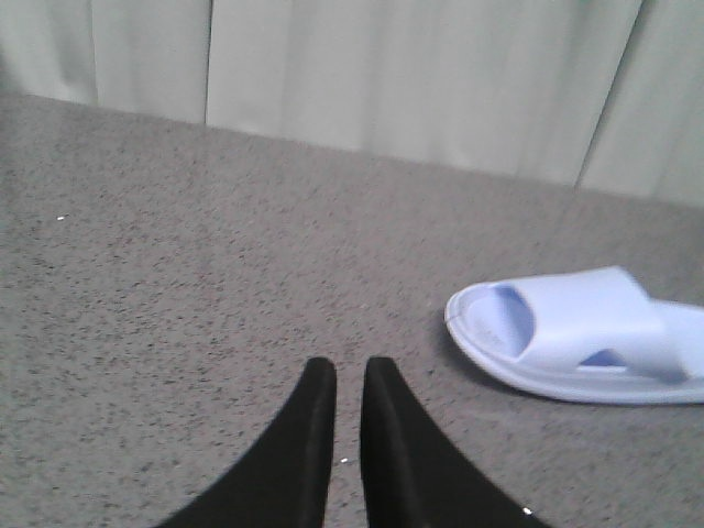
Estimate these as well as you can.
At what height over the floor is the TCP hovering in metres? ~0.156 m
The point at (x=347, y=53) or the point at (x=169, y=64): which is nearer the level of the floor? the point at (x=169, y=64)
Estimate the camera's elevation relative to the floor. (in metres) ~0.245 m
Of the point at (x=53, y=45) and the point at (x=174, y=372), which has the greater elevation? the point at (x=53, y=45)
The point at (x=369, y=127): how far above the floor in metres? ~0.028 m
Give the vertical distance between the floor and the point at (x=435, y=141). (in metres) ~0.026 m
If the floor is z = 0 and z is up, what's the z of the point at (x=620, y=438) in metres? ~0.000 m
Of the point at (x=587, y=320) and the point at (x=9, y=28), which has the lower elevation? the point at (x=587, y=320)
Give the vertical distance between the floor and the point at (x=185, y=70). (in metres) ~0.059 m
